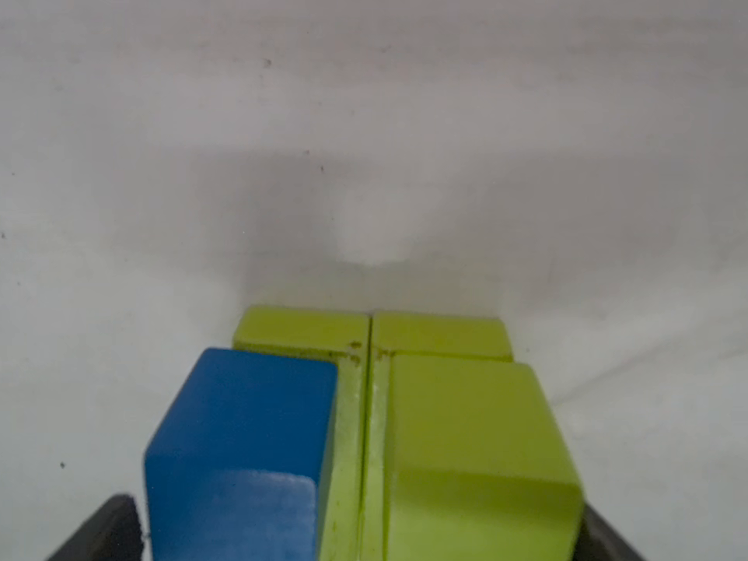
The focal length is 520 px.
Someone named the side of the lime-green cube seen at [481, 477] that the small blue wooden cube seen at [238, 451] is on and got it wrong. Which side did they name, right or left?
Answer: Right.
Taking x as the pixel column, increasing rightward, which object would argmax over x return: the green cube seen at [419, 334] or the small blue wooden cube seen at [238, 451]?
Answer: The green cube.
